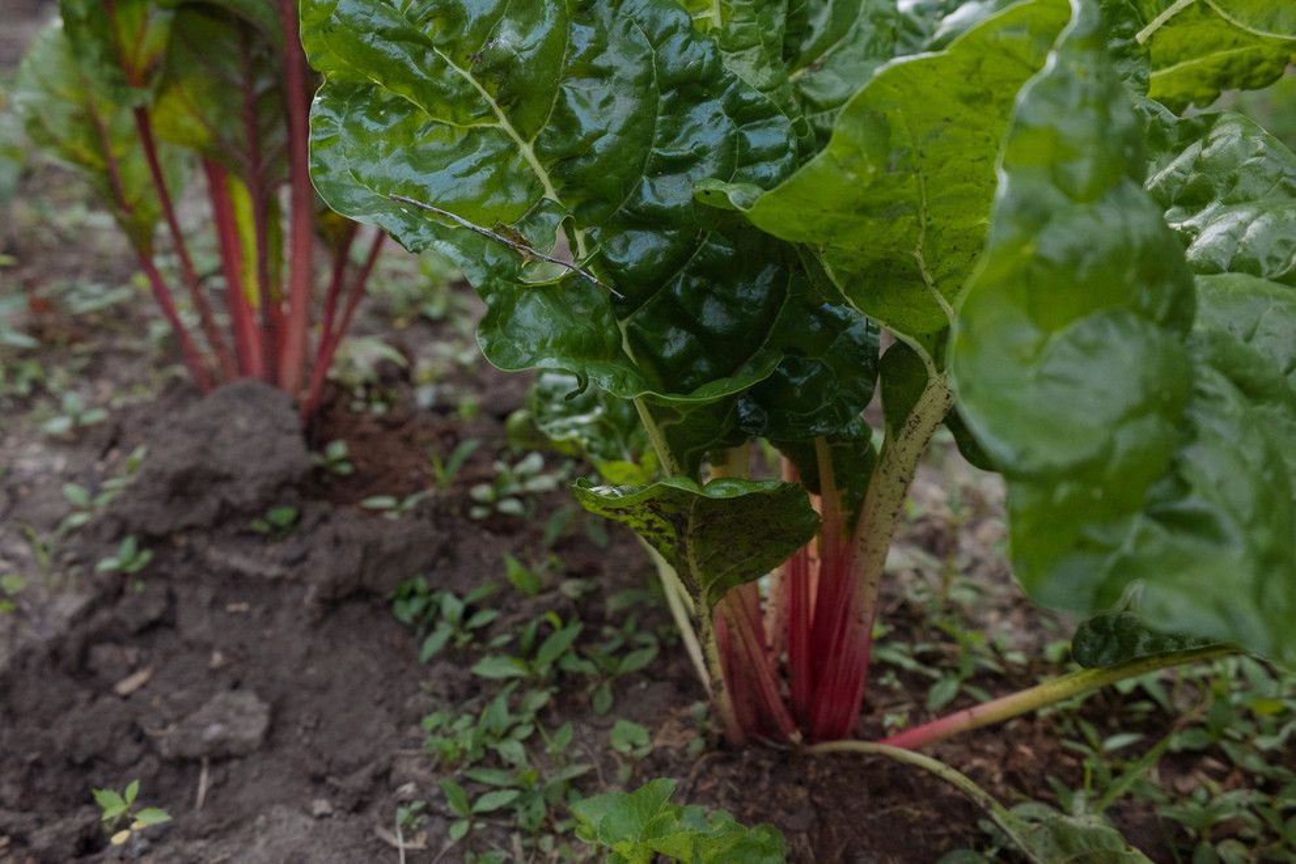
How wide is the red stalk cluster @ (800, 639), for grasping purposes?
about 8.2 centimeters
Give the true size of the small stone in soil @ (219, 728) along its longest axis.
about 6.5 centimeters
Let's figure out how wide the magenta stalk @ (1046, 695) is.
about 1.1 centimeters
Guess how far the red stalk cluster @ (800, 639) is from the lens.
about 81.3 centimeters
